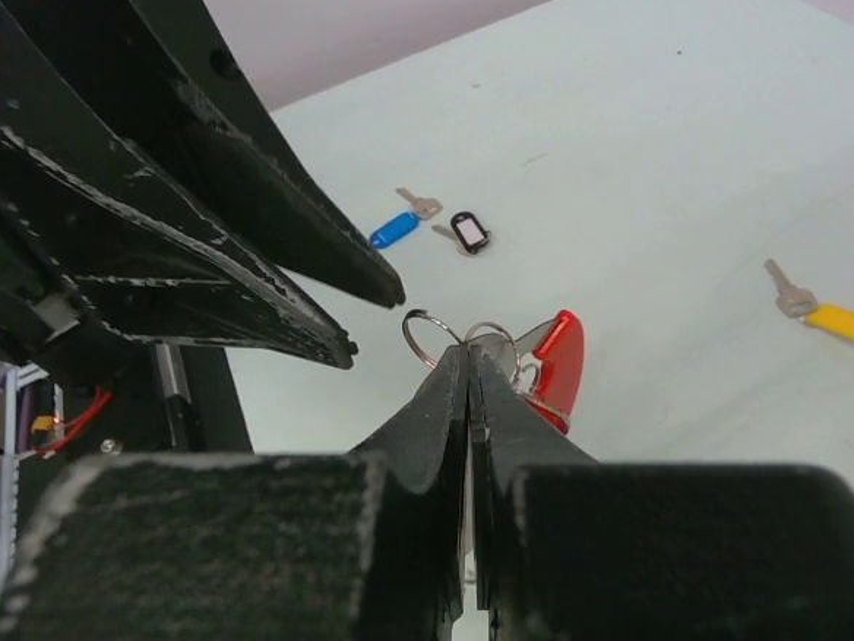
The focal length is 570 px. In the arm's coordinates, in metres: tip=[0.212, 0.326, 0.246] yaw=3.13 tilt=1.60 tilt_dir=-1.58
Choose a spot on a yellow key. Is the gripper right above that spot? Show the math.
Yellow key: pixel (835, 319)
Where the gripper would land: (526, 584)
Gap right in the picture ≈ 0.220 m
Gap up in the picture ≈ 0.154 m
Picture right, in the arm's axes = (cos(yaw), sin(yaw)) = (cos(3.13), sin(3.13)) = (-1.000, 0.012)
Picture up, in the arm's axes = (-sin(yaw), cos(yaw)) = (-0.012, -1.000)
Move = gap right × picture right + gap up × picture up = 0.220 × (-1.000, 0.012) + 0.154 × (-0.012, -1.000) = (-0.222, -0.151) m
Target = tip + move = (0.212, 0.326) + (-0.222, -0.151) = (-0.010, 0.175) m
Length of the move = √((-0.222)² + (-0.151)²) = 0.268 m
Lined up (within 0.02 m)? 0.268 ≥ 0.02, so no
